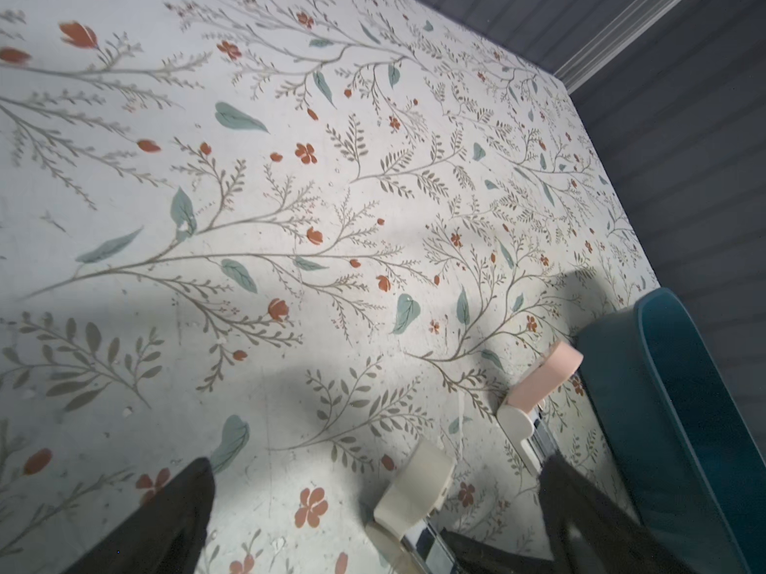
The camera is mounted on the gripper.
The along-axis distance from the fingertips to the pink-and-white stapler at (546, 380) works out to 0.098 m.
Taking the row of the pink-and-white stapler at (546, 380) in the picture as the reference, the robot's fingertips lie below it.
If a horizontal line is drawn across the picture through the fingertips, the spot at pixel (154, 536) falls below it.
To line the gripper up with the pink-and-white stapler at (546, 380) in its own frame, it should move 0.109 m to the right and 0.055 m down.
